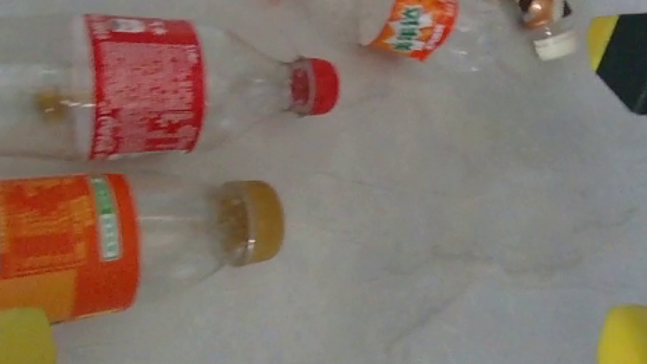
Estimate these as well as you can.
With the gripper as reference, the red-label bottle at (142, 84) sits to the left.
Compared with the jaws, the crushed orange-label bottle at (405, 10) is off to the right.
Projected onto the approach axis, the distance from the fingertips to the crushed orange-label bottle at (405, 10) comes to 246 mm.
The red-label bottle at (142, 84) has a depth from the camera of 216 mm.
